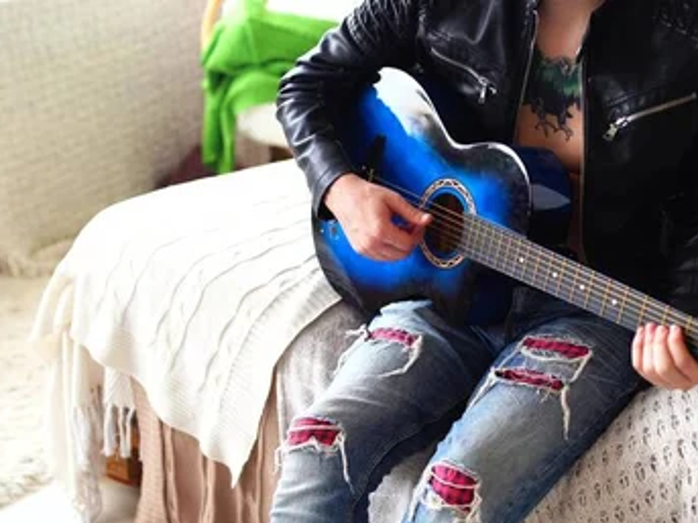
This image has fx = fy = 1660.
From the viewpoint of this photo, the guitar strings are 255 cm away.
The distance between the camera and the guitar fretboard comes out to 256 cm.
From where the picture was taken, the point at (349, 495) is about 261 cm away.
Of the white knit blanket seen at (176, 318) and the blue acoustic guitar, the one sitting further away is the white knit blanket.
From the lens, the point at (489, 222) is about 268 cm away.
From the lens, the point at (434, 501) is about 251 cm away.
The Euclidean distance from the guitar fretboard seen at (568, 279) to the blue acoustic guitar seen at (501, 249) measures 14 cm.
